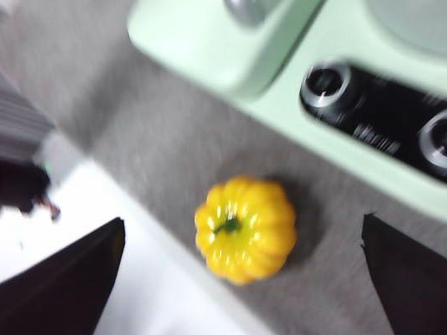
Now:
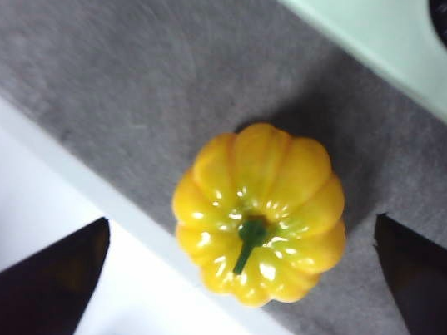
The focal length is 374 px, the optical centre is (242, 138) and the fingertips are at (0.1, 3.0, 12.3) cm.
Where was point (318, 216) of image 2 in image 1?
[266, 214]
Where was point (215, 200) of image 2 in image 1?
[215, 212]
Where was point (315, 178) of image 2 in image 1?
[264, 195]
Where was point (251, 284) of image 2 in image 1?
[232, 262]
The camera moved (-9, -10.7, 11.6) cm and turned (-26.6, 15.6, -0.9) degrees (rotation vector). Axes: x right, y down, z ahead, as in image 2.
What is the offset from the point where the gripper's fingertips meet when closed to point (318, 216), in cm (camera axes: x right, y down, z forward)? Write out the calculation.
In image 1: (266, 214)
Lens distortion: small
With the camera's turn undone = (266, 214) rotated by (26.6, -15.6, 0.9) degrees = (161, 35)
Shift in y = 35 - 216 = -181 px
Pixels from centre = 35 - 138 = -103 px
Depth = (focal length * move down - pixels from centre * move ahead) / shift = (374 * (-10.7) - (-103) * 11.6) / (-181) = (-4001.8 - (-1194.8)) / (-181) = -2807 / (-181) = 15.5 cm
Right of the camera = (x - centre x) * depth / focal length = (318 - 242) * 15.5 / 374 = 3.1 cm
Down from the camera = (y - centre y) * depth / focal length = (216 - 138) * 15.5 / 374 = 3.2 cm
From the fingertips = (right, down, depth) - fingertips = (3.1, 3.2, 15.5) - (0.1, 3.0, 12.3) = (3.0, 0.2, 3.2) cm
Would closing now pinch that exact spot? no
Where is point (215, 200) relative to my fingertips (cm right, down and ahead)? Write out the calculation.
In image 1: (215, 212)
Lens distortion: small
With the camera's turn undone = (215, 212) rotated by (26.6, -15.6, 0.9) degrees = (105, 32)
Shift in y = 32 - 200 = -168 px
Pixels from centre = 32 - 138 = -106 px
Depth = (focal length * move down - pixels from centre * move ahead) / shift = (374 * (-10.7) - (-106) * 11.6) / (-168) = (-4001.8 - (-1229.6)) / (-168) = -2772.2 / (-168) = 16.5 cm
Right of the camera = (x - centre x) * depth / focal length = (215 - 242) * 16.5 / 374 = -1.2 cm
Down from the camera = (y - centre y) * depth / focal length = (200 - 138) * 16.5 / 374 = 2.7 cm
From the fingertips = (right, down, depth) - fingertips = (-1.2, 2.7, 16.5) - (0.1, 3.0, 12.3) = (-1.3, -0.3, 4.2) cm
Would closing now pinch that exact spot? no
